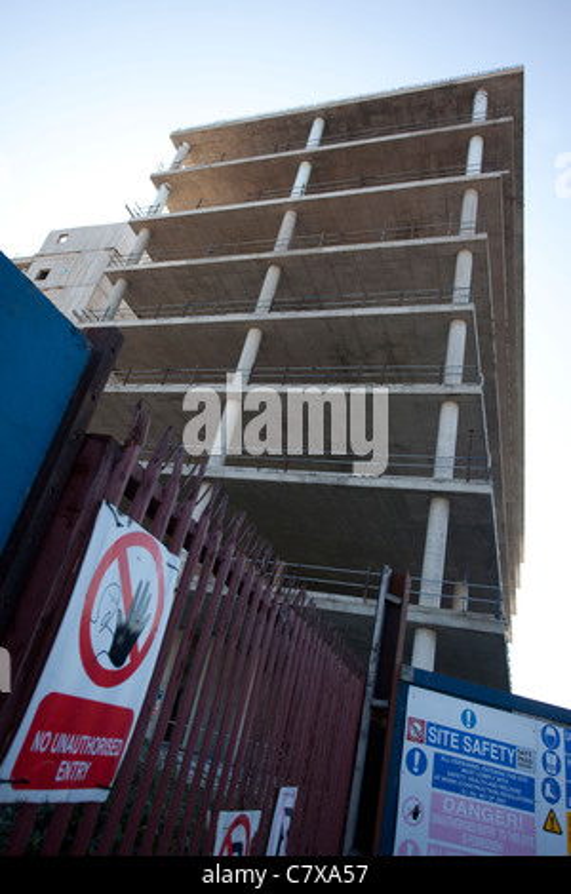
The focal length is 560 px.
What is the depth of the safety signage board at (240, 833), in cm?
293.4
